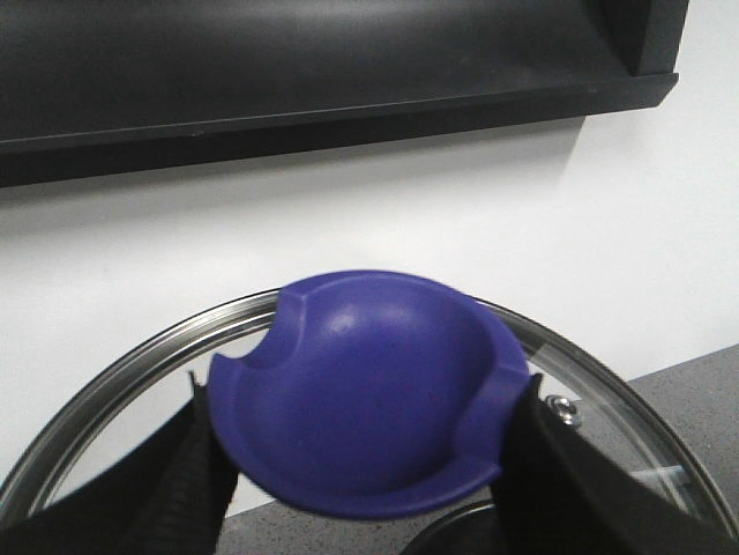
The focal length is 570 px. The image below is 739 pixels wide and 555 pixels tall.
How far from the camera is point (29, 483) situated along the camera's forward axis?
0.231ft

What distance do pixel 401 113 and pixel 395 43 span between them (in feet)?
0.155

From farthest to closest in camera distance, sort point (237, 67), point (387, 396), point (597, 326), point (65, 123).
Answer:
point (597, 326), point (237, 67), point (65, 123), point (387, 396)

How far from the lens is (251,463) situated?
9.0 centimetres

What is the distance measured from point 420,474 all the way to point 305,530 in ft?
1.295

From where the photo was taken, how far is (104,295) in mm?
360

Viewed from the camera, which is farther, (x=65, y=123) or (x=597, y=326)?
(x=597, y=326)

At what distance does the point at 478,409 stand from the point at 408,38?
0.282 metres

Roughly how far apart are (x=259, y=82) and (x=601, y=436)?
259 millimetres

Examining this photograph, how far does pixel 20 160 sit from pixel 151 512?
0.223 meters

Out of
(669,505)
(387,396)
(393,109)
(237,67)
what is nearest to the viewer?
(669,505)

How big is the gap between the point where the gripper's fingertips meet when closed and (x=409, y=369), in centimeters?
1.3

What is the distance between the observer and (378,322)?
0.414ft

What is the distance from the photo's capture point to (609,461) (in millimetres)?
86

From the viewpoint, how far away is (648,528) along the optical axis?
0.075m

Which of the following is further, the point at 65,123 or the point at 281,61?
the point at 281,61

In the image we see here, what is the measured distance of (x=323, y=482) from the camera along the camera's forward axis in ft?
0.323

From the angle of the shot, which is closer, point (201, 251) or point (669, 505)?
point (669, 505)

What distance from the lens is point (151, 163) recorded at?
282 millimetres

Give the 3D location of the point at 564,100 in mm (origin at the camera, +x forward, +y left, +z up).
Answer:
(368, -125, 99)

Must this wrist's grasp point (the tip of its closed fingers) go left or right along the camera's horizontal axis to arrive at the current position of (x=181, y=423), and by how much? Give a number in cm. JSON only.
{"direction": "left", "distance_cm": 3.2}

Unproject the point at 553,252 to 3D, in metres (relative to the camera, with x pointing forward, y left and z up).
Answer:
(0.503, -0.162, 0.002)

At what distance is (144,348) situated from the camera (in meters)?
0.169

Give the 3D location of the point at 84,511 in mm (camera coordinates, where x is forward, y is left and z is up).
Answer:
(71, 35, -32)

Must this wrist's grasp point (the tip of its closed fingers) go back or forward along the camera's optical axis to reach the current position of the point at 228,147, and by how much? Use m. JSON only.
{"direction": "forward", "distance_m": 0.176}

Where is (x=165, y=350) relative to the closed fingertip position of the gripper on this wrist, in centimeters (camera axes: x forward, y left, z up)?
(5.4, 6.0, 0.4)

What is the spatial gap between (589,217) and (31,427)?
457 millimetres
